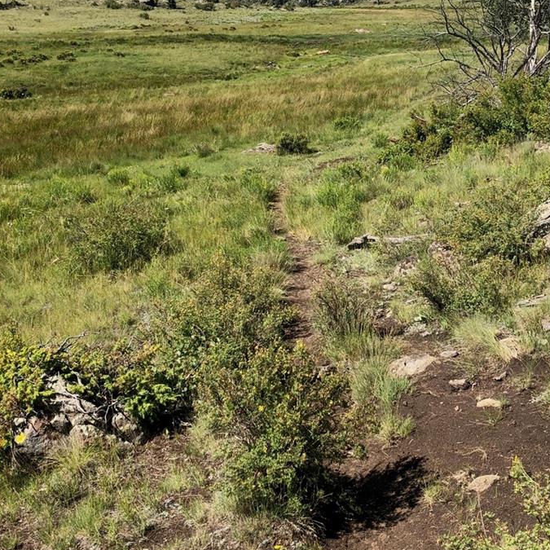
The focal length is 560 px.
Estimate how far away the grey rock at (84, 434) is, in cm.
473.4
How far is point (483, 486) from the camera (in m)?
3.707
